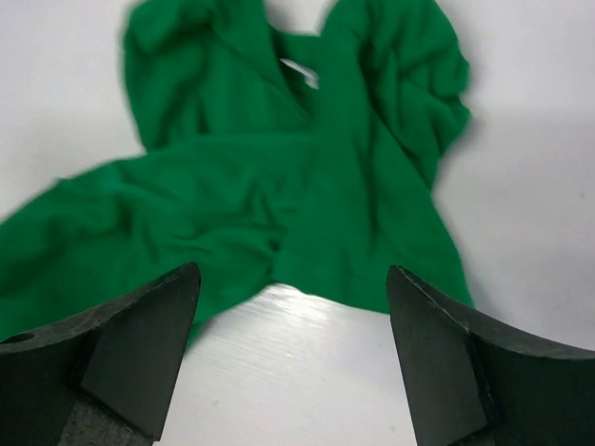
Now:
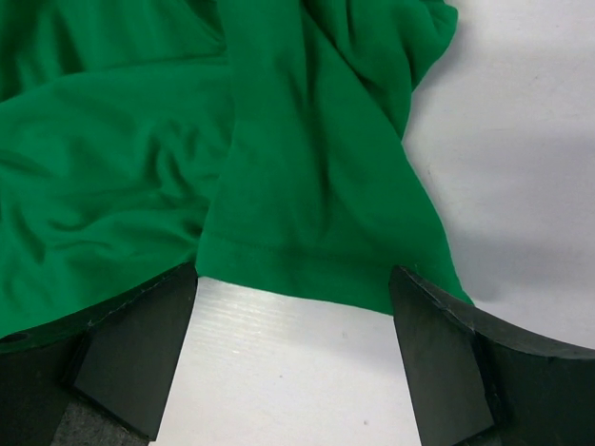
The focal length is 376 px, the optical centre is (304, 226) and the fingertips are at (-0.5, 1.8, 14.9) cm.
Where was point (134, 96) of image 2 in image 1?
[244, 152]
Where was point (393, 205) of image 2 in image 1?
[424, 239]
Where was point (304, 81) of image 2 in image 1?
[366, 148]
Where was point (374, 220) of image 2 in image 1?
[409, 249]
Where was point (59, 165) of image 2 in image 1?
[186, 194]
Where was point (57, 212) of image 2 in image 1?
[177, 226]
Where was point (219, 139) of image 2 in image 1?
[300, 184]
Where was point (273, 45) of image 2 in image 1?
[349, 125]
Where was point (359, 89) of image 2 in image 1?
[402, 156]
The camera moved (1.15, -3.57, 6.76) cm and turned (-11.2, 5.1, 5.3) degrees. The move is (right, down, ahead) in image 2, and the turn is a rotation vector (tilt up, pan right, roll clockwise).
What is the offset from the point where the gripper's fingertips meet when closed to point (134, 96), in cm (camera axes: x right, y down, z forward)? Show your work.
In image 1: (244, 152)
Lens distortion: small
Corrected for the turn = (244, 152) rotated by (11.2, -5.1, -5.3) degrees = (194, 77)
Parallax in x = 194 - 134 = 60 px
Pixels from centre = 194 - 304 = -110 px
Depth = (focal length · move right - pixels from centre · move ahead) / parallax = (376 · 1.15 - (-110) · 6.76) / 60 = (432.4 - (-743.6)) / 60 = 1176 / 60 = 19.6 cm
Right of the camera = (x - centre x) · depth / focal length = (134 - 304) · 19.6 / 376 = -8.9 cm
Down from the camera = (y - centre y) · depth / focal length = (96 - 226) · 19.6 / 376 = -6.8 cm
Offset = (right, down, depth) - fingertips = (-8.9, -6.8, 19.6) - (-0.5, 1.8, 14.9) = (-8.4, -8.6, 4.7) cm
Between the fingers? no
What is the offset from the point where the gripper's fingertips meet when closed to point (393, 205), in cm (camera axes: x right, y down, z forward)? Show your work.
In image 1: (424, 239)
Lens distortion: small
Corrected for the turn = (424, 239) rotated by (11.2, -5.1, -5.3) degrees = (387, 156)
Parallax in y = 156 - 205 = -49 px
Pixels from centre = 156 - 226 = -70 px
Depth = (focal length · move down - pixels from centre · move ahead) / parallax = (376 · (-3.57) - (-70) · 6.76) / (-49) = (-1342.32 - (-473.2)) / (-49) = -869.12 / (-49) = 17.7 cm
Right of the camera = (x - centre x) · depth / focal length = (393 - 304) · 17.7 / 376 = 4.2 cm
Down from the camera = (y - centre y) · depth / focal length = (205 - 226) · 17.7 / 376 = -1.0 cm
Offset = (right, down, depth) - fingertips = (4.2, -1.0, 17.7) - (-0.5, 1.8, 14.9) = (4.7, -2.8, 2.8) cm
Between the fingers? no
